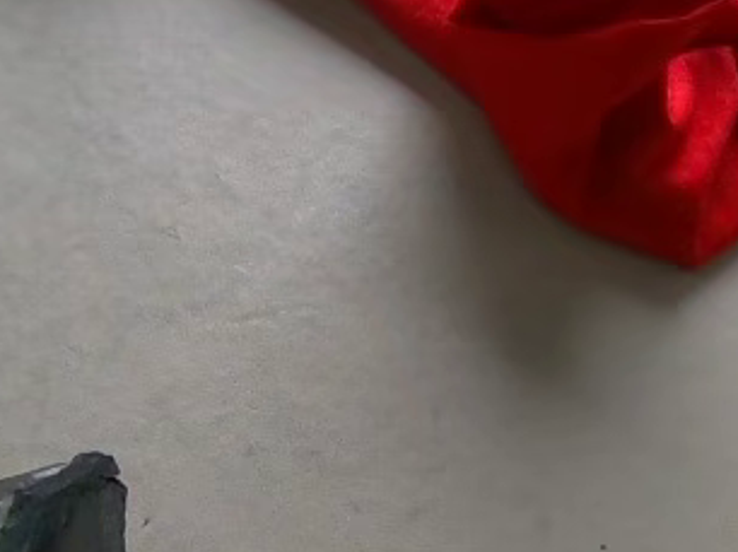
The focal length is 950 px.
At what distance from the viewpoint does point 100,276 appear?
183 millimetres

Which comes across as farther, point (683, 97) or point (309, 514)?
point (683, 97)

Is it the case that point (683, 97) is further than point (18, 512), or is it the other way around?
point (683, 97)

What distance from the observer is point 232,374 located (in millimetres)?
176

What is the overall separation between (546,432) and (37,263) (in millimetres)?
103

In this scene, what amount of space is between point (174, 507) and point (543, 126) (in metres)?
0.109

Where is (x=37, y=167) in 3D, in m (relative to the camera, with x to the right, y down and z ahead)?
(-0.067, -0.022, 0.193)

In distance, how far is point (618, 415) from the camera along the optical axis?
0.178 m

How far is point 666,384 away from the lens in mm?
181

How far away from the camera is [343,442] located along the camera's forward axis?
171mm

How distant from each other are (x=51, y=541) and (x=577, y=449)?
0.118m

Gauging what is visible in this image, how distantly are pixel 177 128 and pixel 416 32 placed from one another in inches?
2.27

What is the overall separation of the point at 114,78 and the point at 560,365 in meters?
0.111

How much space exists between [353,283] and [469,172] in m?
0.037

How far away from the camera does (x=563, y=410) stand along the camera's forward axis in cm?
17.7

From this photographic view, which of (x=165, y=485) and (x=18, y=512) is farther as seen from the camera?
(x=165, y=485)

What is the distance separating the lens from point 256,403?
17.3 centimetres

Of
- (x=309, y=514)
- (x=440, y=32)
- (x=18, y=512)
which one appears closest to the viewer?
(x=18, y=512)

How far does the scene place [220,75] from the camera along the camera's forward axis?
0.207 meters

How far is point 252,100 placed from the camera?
20.4cm

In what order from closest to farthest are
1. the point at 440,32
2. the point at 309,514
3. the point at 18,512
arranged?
1. the point at 18,512
2. the point at 309,514
3. the point at 440,32

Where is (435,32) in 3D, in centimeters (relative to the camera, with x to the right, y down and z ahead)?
(1.5, -5.3, 21.3)

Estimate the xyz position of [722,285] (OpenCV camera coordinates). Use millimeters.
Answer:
(72, 2, 193)
